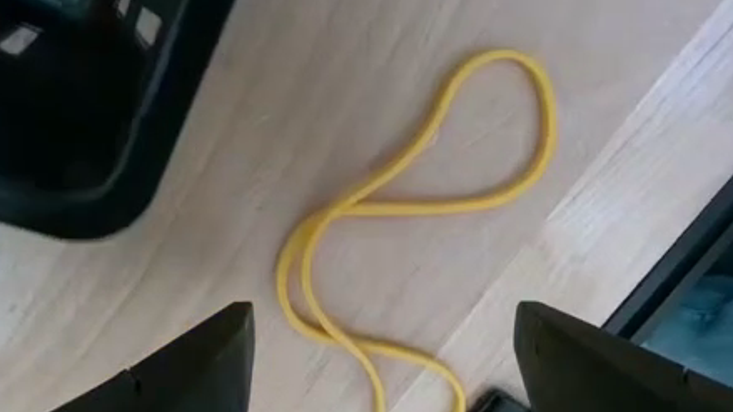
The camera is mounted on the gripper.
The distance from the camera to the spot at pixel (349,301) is 5.1 inches.
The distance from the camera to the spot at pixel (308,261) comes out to 4.8 inches.
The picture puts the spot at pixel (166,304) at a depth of 4.6 inches.
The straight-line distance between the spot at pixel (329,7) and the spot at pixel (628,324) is 5.0 inches.
